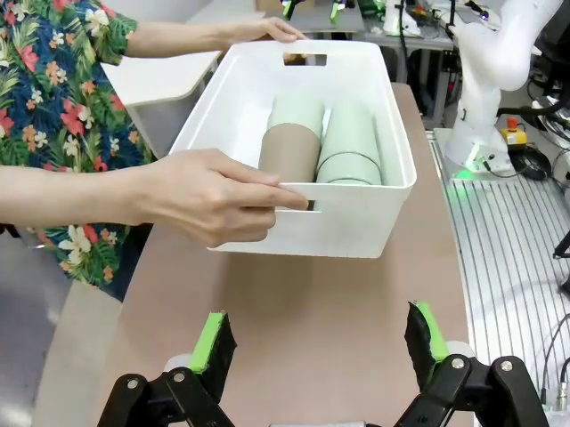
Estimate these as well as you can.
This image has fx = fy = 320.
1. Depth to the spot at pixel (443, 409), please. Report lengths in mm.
About 67 millimetres.
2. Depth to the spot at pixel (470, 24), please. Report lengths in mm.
About 646 millimetres.
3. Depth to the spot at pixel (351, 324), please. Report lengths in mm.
About 477 millimetres.
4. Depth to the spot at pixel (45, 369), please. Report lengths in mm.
About 1326 millimetres.
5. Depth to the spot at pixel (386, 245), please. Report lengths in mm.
About 558 millimetres.
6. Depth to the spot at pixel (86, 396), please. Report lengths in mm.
About 1234 millimetres.
